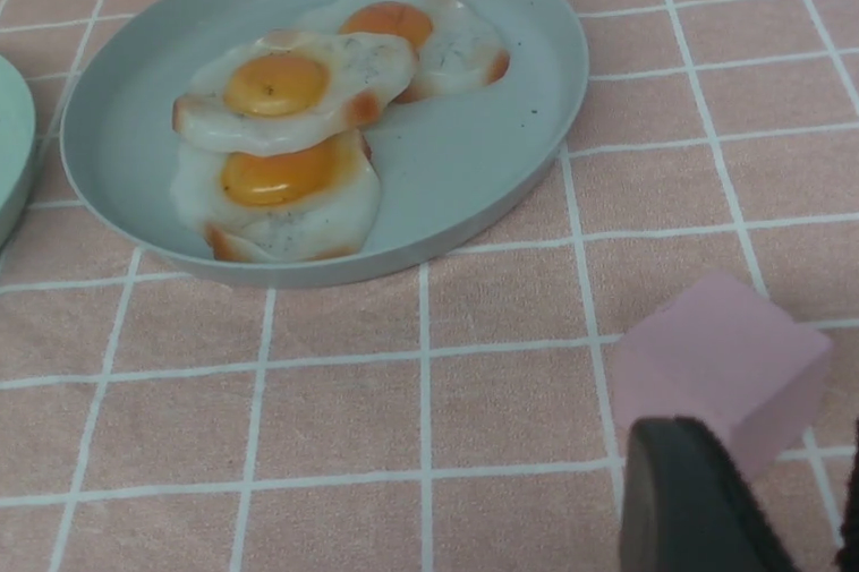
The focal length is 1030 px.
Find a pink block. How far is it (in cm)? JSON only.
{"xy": [720, 364], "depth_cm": 23.4}
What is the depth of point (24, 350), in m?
0.318
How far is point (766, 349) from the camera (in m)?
0.235
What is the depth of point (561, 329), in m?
0.292
